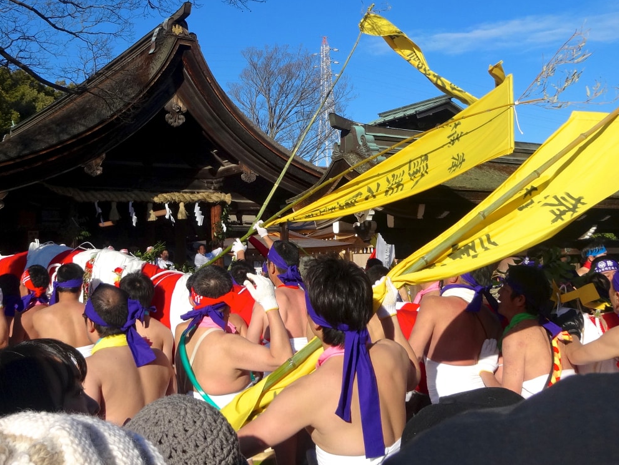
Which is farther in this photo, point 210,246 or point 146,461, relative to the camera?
point 210,246

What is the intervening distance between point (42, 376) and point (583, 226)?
6008mm

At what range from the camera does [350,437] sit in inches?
86.0

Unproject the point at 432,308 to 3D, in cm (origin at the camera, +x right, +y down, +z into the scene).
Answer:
(84, 52, 367)

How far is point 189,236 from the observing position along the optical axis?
1054 centimetres

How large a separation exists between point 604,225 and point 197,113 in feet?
17.6

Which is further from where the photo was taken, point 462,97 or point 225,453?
point 462,97

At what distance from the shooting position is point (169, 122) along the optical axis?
23.4 ft

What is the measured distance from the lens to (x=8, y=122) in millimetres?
13860

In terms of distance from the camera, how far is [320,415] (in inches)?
85.1

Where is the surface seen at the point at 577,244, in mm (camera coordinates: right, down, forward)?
(3188, 148, 6412)

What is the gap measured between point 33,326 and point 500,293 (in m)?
4.00

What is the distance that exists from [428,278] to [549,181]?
874 mm

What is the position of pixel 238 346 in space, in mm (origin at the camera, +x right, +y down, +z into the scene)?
(-429, 685, 3254)

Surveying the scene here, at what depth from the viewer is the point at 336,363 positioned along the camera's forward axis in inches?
88.4

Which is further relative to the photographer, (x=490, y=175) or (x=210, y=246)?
(x=210, y=246)

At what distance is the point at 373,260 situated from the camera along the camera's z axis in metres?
6.29

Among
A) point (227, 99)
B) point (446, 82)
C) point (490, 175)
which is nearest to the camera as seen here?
point (446, 82)

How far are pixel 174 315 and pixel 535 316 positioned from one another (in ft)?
10.8

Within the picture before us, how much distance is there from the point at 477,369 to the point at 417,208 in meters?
1.91

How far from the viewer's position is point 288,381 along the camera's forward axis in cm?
255

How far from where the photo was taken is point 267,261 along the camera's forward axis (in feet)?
17.9

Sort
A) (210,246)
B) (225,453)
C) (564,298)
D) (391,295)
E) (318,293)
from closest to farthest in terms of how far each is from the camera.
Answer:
(225,453), (318,293), (391,295), (564,298), (210,246)
